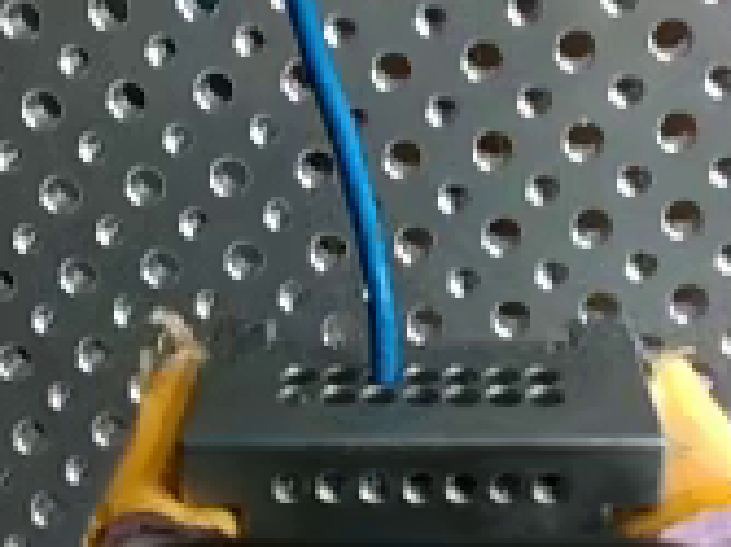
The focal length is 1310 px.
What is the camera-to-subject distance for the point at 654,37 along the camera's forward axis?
0.282m

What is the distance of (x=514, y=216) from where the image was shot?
295mm

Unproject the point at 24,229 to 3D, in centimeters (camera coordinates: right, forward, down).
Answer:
(-8.0, 31.1, -1.0)

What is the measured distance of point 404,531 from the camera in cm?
11.2

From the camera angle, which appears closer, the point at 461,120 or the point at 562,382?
the point at 562,382

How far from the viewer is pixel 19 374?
324 mm

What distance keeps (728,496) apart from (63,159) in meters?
0.217

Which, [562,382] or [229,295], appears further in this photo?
[229,295]

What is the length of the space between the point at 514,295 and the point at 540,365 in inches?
7.19

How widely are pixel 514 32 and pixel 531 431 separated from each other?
0.183 meters

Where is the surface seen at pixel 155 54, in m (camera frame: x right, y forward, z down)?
(-0.047, 0.293, -0.049)

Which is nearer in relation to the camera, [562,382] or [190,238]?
[562,382]

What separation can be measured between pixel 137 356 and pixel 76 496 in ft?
0.138

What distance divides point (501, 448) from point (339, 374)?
1.8 centimetres

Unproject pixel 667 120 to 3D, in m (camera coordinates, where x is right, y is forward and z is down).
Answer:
(0.067, 0.288, -0.034)

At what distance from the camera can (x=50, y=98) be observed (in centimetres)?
30.2

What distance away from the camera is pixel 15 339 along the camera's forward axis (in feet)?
1.047

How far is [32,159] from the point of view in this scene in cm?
30.2

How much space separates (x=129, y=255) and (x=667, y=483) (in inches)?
8.36

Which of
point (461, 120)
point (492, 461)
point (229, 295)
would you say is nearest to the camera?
point (492, 461)

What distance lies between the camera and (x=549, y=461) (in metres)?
0.109

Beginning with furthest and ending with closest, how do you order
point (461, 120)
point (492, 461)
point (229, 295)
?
point (229, 295)
point (461, 120)
point (492, 461)

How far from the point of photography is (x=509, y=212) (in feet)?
0.966
